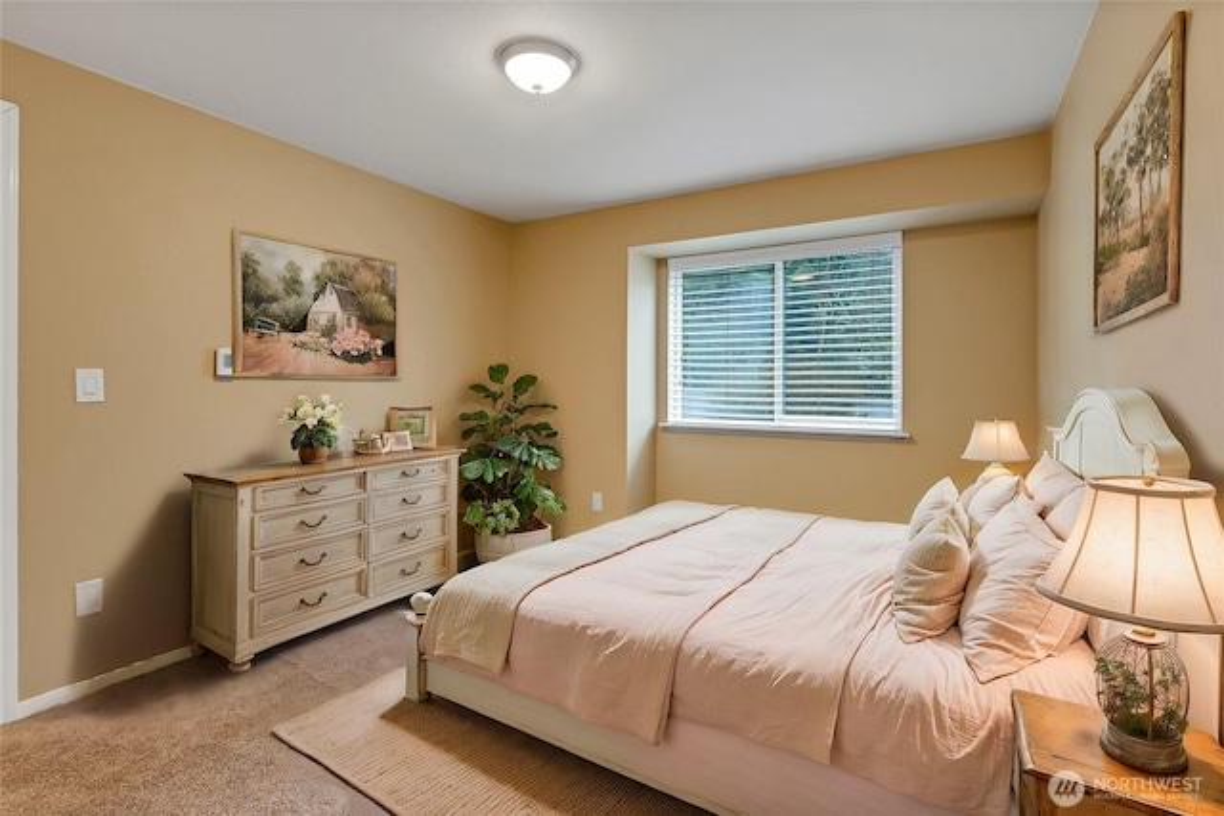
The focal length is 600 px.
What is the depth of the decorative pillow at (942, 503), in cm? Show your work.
Opposite edges: (949, 476), (910, 539)
Physical size ≈ 26.0 cm
Apparent size = √((949 - 910)² + (539 - 476)²) = 74 px
Depth = focal length · physical size / apparent size = 600 · 26.0 / 74 = 210.8 cm
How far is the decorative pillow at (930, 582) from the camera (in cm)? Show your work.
Opposite edges: (951, 506), (915, 643)
Physical size ≈ 39.7 cm
Apparent size = √((951 - 915)² + (643 - 506)²) = 142 px
Depth = focal length · physical size / apparent size = 600 · 39.7 / 142 = 167.7 cm
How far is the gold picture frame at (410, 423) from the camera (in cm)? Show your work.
Opposite edges: (385, 427), (437, 427)
Physical size ≈ 31.8 cm
Apparent size = 437 - 385 = 52 px
Depth = focal length · physical size / apparent size = 600 · 31.8 / 52 = 366.9 cm
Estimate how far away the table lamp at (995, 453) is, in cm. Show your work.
Opposite edges: (961, 456), (1030, 456)
Physical size ≈ 33.6 cm
Apparent size = 1030 - 961 = 69 px
Depth = focal length · physical size / apparent size = 600 · 33.6 / 69 = 292.2 cm
